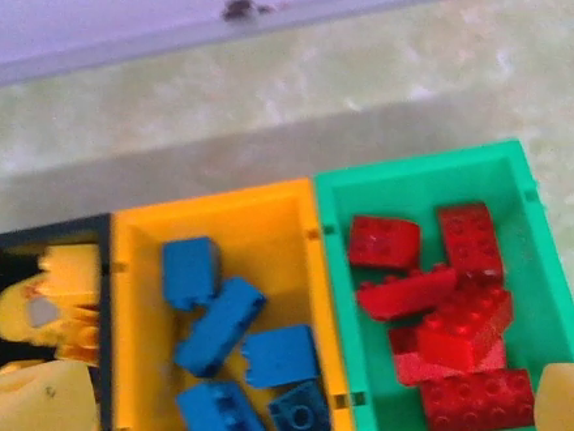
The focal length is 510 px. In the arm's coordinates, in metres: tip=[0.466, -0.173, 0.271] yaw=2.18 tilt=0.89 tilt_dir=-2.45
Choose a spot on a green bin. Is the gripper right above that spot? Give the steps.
Green bin: pixel (412, 162)
Going straight down, the gripper lands at: (350, 381)
Error right in the picture ≈ 0.038 m
Error up in the picture ≈ 0.119 m
Picture right, in the arm's axes = (cos(yaw), sin(yaw)) = (cos(2.18), sin(2.18)) = (-0.572, 0.820)
Picture up, in the arm's axes = (-sin(yaw), cos(yaw)) = (-0.820, -0.572)
Move = error right * picture right + error up * picture up = 0.038 * (-0.572, 0.820) + 0.119 * (-0.820, -0.572) = (-0.119, -0.037) m
Goal = tip + move = (0.466, -0.173) + (-0.119, -0.037) = (0.347, -0.210) m
Distance to move = sqrt((-0.119)^2 + (-0.037)^2) = 0.125 m
Lined up (within 0.02 m)? 0.125 >= 0.02, so no
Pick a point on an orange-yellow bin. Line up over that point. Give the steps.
Orange-yellow bin: pixel (217, 203)
Going straight down, the gripper lands at: (350, 381)
Error right in the picture ≈ -0.076 m
Error up in the picture ≈ 0.098 m
Picture right, in the arm's axes = (cos(yaw), sin(yaw)) = (cos(2.18), sin(2.18)) = (-0.572, 0.820)
Picture up, in the arm's axes = (-sin(yaw), cos(yaw)) = (-0.820, -0.572)
Move = error right * picture right + error up * picture up = -0.076 * (-0.572, 0.820) + 0.098 * (-0.820, -0.572) = (-0.037, -0.118) m
Goal = tip + move = (0.466, -0.173) + (-0.037, -0.118) = (0.429, -0.291) m
Distance to move = sqrt((-0.037)^2 + (-0.118)^2) = 0.124 m
Already lined up (within 0.02 m)? 0.124 >= 0.02, so no
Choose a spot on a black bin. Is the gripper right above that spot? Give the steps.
Black bin: pixel (15, 242)
Going straight down, the gripper lands at: (350, 381)
Error right in the picture ≈ -0.200 m
Error up in the picture ≈ 0.076 m
Picture right, in the arm's axes = (cos(yaw), sin(yaw)) = (cos(2.18), sin(2.18)) = (-0.572, 0.820)
Picture up, in the arm's axes = (-sin(yaw), cos(yaw)) = (-0.820, -0.572)
Move = error right * picture right + error up * picture up = -0.200 * (-0.572, 0.820) + 0.076 * (-0.820, -0.572) = (0.052, -0.207) m
Goal = tip + move = (0.466, -0.173) + (0.052, -0.207) = (0.518, -0.380) m
Distance to move = sqrt(0.052^2 + (-0.207)^2) = 0.213 m
Lined up (within 0.02 m)? 0.213 >= 0.02, so no
